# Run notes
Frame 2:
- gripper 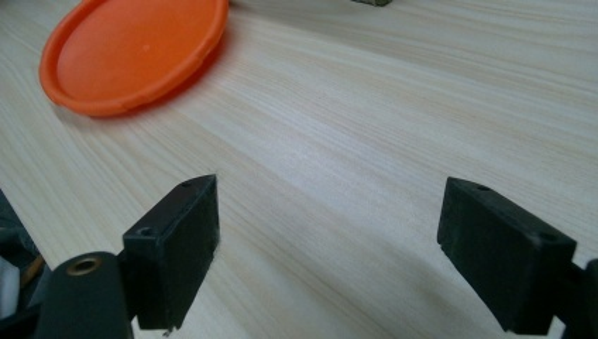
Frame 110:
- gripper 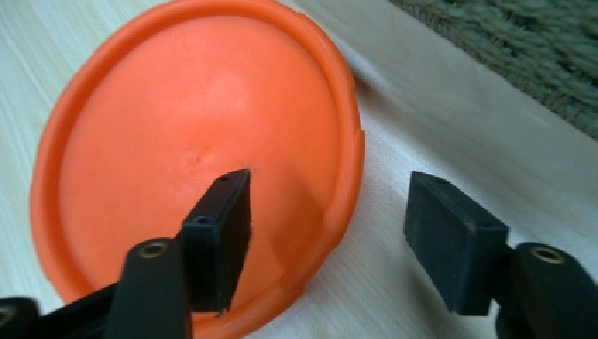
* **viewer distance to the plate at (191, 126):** 14 centimeters
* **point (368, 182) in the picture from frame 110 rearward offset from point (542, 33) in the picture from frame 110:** 3 centimeters
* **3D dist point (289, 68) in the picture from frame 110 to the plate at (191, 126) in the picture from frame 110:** 5 centimeters
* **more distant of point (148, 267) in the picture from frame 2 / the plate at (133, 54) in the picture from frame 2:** the plate at (133, 54) in the picture from frame 2
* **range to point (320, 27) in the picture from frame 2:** 21 centimeters
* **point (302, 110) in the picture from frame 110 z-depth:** 12 centimeters
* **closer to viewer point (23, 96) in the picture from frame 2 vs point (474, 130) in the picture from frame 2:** point (474, 130) in the picture from frame 2
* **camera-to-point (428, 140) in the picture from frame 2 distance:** 15 centimeters
